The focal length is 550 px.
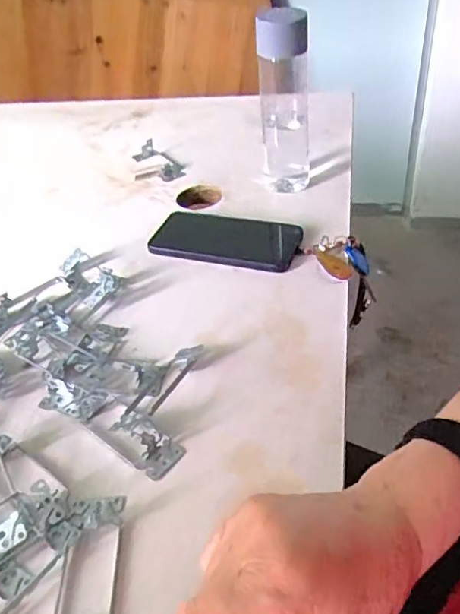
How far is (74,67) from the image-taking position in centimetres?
155.1

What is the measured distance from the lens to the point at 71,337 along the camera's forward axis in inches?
20.53

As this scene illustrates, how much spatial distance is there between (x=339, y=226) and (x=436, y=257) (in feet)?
3.597

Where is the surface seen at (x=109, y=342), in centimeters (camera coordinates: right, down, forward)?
(-11.4, 3.3, 51.7)

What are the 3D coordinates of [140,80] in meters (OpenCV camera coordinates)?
(-0.259, -0.652, 1.586)

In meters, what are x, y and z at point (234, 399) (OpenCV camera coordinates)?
(0.004, 0.076, 0.449)

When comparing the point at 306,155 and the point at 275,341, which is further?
the point at 306,155

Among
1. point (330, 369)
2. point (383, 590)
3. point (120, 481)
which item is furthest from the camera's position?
point (330, 369)

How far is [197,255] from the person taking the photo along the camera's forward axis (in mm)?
591

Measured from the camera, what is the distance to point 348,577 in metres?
0.254

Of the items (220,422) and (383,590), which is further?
(220,422)

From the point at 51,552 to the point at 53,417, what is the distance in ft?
0.390

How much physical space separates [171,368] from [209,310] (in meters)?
0.074

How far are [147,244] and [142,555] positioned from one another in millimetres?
349

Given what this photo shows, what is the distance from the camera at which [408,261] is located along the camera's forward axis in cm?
165.9

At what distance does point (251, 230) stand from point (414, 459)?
1.124 ft

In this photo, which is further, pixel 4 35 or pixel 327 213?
pixel 4 35

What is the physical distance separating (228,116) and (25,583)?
694 mm

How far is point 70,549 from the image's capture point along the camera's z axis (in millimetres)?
364

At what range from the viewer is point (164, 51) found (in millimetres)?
1544

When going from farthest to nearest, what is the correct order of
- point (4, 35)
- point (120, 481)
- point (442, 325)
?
point (442, 325) → point (4, 35) → point (120, 481)

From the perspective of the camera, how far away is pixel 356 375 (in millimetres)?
1351

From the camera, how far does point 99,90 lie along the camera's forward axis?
5.253 feet
